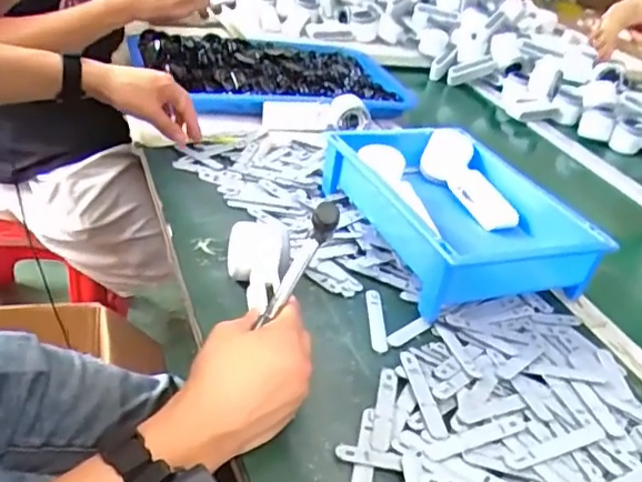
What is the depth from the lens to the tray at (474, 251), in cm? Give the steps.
Edges: (338, 131), (568, 296)
Actual size across the view ~ 33.7 cm
Size in the image = sqrt((568 - 338)**2 + (296 - 131)**2) = 283 px
Focal length ~ 630 px
Distance = focal length * actual size / size in the image = 630 * 33.7 / 283 = 75.0 cm
